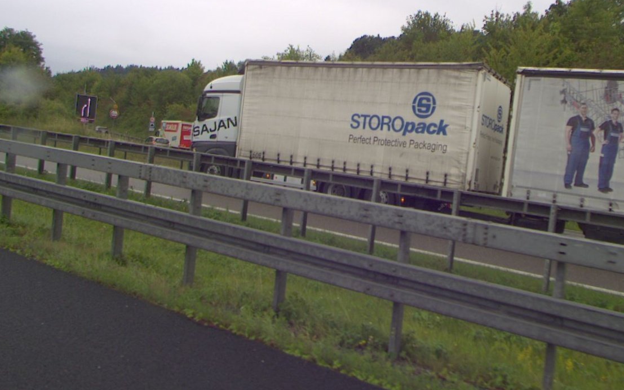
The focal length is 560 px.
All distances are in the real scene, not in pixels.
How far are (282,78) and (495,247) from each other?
13422mm

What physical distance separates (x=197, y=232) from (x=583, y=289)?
5057 millimetres

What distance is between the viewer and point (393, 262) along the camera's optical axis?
26.4ft

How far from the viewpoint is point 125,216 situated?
21.4 ft

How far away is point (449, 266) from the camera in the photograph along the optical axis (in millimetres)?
7835

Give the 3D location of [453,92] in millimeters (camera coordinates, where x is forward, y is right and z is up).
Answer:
(13762, 3606, 2501)

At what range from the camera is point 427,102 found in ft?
46.5

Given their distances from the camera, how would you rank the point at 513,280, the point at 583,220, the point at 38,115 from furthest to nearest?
the point at 38,115 > the point at 513,280 > the point at 583,220

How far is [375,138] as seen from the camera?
1503 centimetres

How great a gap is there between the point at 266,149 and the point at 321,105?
2266mm

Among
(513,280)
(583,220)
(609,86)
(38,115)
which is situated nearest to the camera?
(583,220)

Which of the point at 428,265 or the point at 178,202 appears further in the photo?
the point at 178,202

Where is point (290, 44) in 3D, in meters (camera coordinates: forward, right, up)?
(67.38, -2.54, 17.64)

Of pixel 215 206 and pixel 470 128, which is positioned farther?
pixel 470 128

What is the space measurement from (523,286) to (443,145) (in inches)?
282

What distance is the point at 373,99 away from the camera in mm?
15102

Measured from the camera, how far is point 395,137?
14.6 metres

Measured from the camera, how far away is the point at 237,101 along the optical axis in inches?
710

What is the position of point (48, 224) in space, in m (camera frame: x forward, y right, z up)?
(9.46, -4.26, -0.44)

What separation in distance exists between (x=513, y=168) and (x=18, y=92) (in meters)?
45.5

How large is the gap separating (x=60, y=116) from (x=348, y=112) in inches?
1305

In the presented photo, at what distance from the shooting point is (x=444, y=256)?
8.71 m

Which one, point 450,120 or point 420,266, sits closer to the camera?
point 420,266
